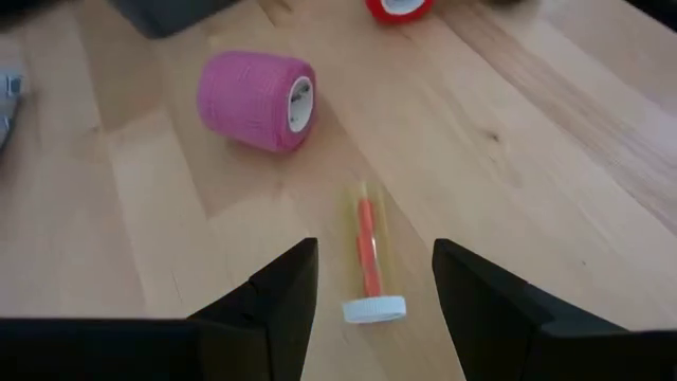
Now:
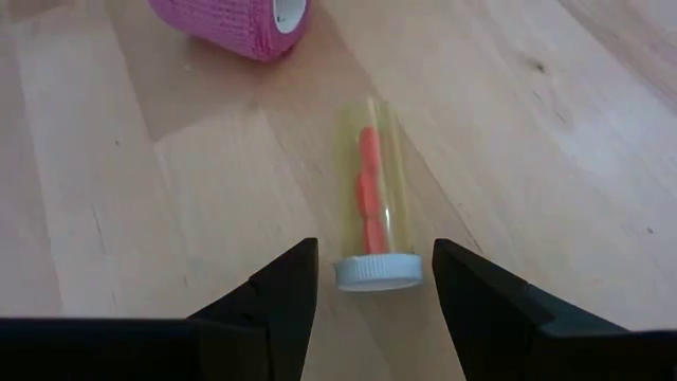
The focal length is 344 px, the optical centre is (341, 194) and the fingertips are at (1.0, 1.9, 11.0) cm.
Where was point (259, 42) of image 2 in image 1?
[279, 140]
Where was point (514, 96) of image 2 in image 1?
[475, 163]
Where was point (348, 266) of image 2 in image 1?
[353, 305]
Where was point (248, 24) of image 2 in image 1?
[270, 126]
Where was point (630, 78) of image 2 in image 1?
[568, 141]
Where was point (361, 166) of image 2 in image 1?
[359, 230]
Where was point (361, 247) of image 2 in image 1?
[362, 292]
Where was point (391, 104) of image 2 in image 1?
[381, 176]
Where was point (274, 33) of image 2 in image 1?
[288, 133]
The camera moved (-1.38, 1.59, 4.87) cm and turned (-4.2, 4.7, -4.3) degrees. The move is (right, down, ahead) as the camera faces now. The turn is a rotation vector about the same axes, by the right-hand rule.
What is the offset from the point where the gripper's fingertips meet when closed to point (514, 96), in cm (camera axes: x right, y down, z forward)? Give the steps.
In image 1: (475, 163)
Lens distortion: small
Corrected for the turn = (475, 163) rotated by (4.2, -4.7, 4.3) degrees = (447, 148)
Parallax in x = 447 - 514 = -67 px
Pixels from centre = 447 - 341 = 106 px
Depth = (focal length * move right - pixels from centre * move ahead) / parallax = (344 * (-1.38) - 106 * 4.87) / (-67) = (-474.72 - 516.22) / (-67) = -990.94 / (-67) = 14.8 cm
Right of the camera = (x - centre x) * depth / focal length = (514 - 341) * 14.8 / 344 = 7.4 cm
Down from the camera = (y - centre y) * depth / focal length = (96 - 194) * 14.8 / 344 = -4.2 cm
Offset = (right, down, depth) - fingertips = (7.4, -4.2, 14.8) - (1.0, 1.9, 11.0) = (6.4, -6.1, 3.8) cm
Is that point where the fingertips would close? no
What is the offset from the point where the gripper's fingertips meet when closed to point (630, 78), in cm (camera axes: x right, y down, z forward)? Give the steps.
In image 1: (568, 141)
Lens distortion: small
Corrected for the turn = (568, 141) rotated by (4.2, -4.7, 4.3) degrees = (536, 134)
Parallax in x = 536 - 630 = -94 px
Pixels from centre = 536 - 341 = 195 px
Depth = (focal length * move right - pixels from centre * move ahead) / parallax = (344 * (-1.38) - 195 * 4.87) / (-94) = (-474.72 - 949.65) / (-94) = -1424.37 / (-94) = 15.2 cm
Right of the camera ~ 13.0 cm
Down from the camera ~ -5.1 cm
Offset = (right, down, depth) - fingertips = (13.0, -5.1, 15.2) - (1.0, 1.9, 11.0) = (12.0, -7.0, 4.2) cm
Is that point where the fingertips would close? no
